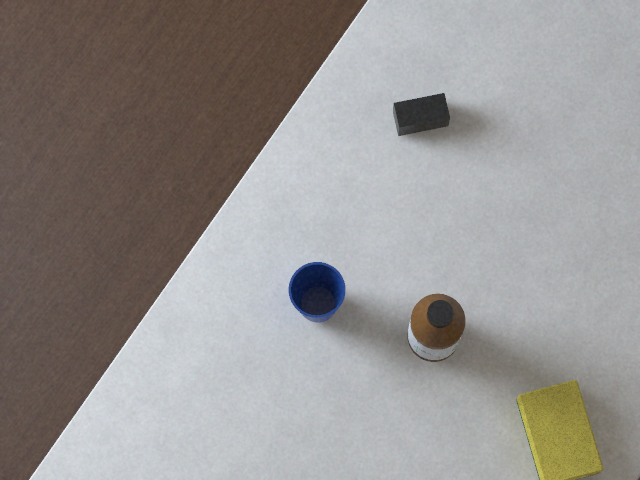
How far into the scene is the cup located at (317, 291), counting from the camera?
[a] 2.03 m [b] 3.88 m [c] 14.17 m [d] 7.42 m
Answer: a
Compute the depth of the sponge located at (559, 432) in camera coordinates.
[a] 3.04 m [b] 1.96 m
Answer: b
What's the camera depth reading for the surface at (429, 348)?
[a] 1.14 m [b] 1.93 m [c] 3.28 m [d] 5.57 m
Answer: b
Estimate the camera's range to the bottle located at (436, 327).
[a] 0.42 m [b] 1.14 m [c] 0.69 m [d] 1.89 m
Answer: d
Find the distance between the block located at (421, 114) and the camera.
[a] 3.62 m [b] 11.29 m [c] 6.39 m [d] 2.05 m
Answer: d
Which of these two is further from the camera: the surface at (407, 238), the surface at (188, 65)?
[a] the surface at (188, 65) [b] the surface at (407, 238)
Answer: a
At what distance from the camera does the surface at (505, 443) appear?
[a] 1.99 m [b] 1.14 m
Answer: a
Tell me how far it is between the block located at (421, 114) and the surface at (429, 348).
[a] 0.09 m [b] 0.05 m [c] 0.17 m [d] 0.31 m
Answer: d
